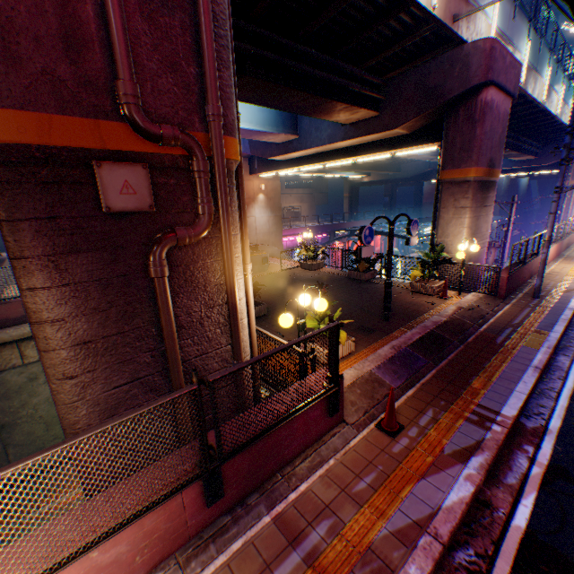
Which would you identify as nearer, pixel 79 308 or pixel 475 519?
pixel 79 308

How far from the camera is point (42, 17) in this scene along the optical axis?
2934 millimetres

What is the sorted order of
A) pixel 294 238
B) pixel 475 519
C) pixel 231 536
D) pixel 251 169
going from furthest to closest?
pixel 294 238 → pixel 251 169 → pixel 475 519 → pixel 231 536

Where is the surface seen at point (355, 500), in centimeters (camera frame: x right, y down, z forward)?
(97, 302, 407)

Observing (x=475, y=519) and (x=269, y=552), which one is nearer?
(x=269, y=552)

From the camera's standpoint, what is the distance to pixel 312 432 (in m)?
4.90

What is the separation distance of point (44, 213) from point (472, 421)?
7.40 metres

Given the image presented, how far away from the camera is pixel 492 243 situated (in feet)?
60.1

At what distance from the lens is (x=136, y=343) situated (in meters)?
4.20

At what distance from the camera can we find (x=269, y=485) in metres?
4.27

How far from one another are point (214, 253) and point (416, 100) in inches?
475

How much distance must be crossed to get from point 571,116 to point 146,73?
13.3 metres

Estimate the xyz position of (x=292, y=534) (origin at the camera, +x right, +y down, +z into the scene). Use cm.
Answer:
(7, 317, 367)

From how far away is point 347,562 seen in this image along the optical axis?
132 inches

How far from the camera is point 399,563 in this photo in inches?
131

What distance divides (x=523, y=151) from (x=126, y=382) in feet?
129

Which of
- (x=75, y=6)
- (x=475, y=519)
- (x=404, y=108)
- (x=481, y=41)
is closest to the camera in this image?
(x=75, y=6)

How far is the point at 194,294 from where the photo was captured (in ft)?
15.2

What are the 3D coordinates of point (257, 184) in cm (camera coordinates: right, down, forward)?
(-252, -888, 2481)

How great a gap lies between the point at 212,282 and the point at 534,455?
6216 mm

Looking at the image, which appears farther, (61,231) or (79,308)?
(79,308)

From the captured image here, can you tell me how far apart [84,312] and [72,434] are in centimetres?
176

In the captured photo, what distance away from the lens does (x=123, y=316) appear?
4008mm
